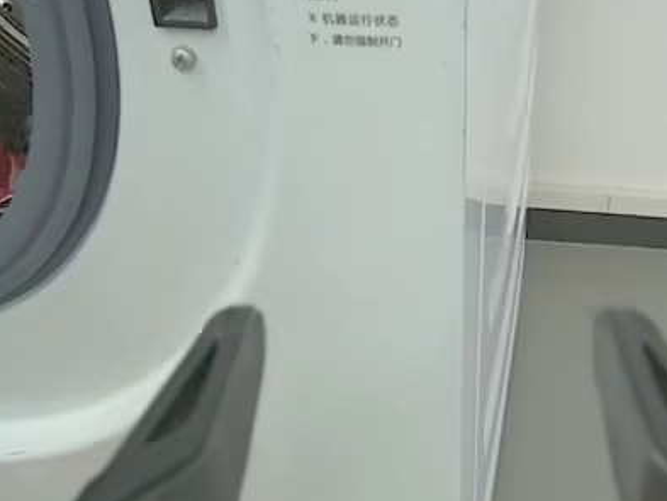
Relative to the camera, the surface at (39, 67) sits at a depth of 32 cm.
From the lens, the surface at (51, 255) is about 38 cm away.
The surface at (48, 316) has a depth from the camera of 41 cm.
